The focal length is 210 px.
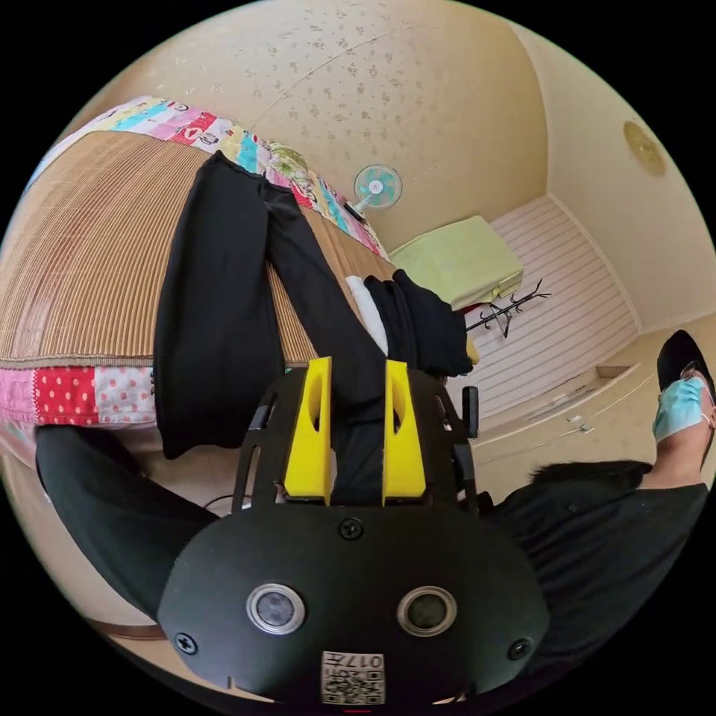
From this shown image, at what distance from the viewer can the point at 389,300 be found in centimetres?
76.7

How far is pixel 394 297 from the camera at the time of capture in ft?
2.497

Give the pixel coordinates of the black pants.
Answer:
[216,298]

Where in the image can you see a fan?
[377, 186]
